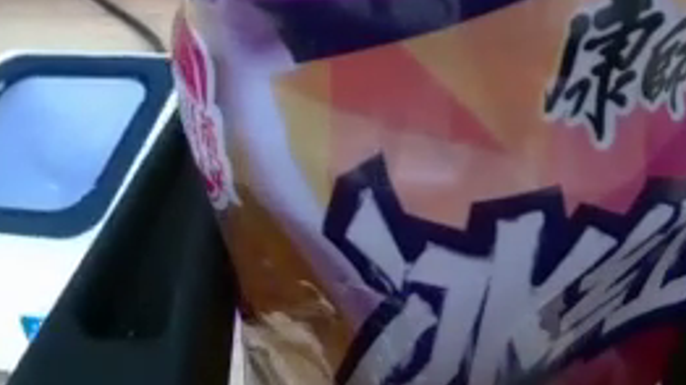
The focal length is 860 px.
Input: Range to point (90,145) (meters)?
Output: 0.311 meters
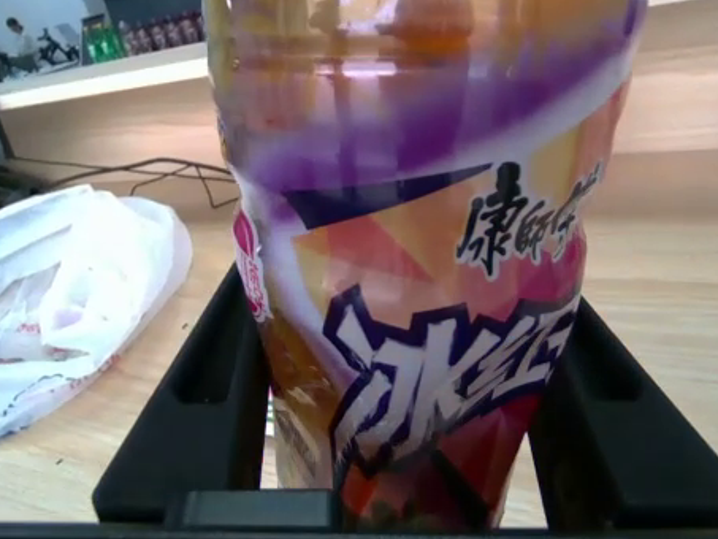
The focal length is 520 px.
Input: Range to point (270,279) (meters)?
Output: 0.075 meters
